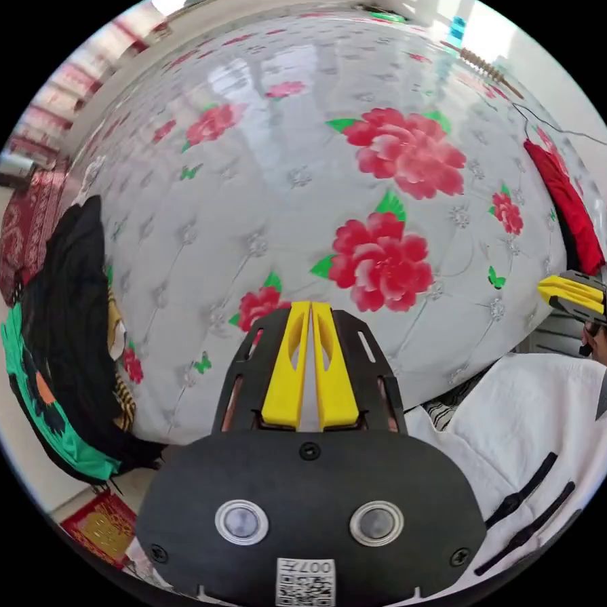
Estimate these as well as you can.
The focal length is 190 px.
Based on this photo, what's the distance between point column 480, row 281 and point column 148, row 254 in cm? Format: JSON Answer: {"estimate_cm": 50.2}
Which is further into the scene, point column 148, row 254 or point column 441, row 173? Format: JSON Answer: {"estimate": "point column 148, row 254"}
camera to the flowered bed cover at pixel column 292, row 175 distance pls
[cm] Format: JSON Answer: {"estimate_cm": 21.7}
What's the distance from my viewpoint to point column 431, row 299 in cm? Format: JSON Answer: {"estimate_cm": 19.6}
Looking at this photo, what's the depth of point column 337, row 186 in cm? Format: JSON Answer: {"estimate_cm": 21.0}
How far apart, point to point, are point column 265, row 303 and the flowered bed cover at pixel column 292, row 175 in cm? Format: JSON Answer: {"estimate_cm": 16.9}
